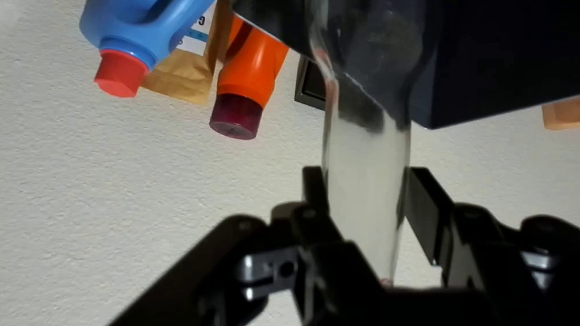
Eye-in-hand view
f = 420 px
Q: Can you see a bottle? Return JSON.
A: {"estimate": true}
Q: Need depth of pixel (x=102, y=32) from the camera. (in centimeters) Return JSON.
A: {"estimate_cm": 48.6}
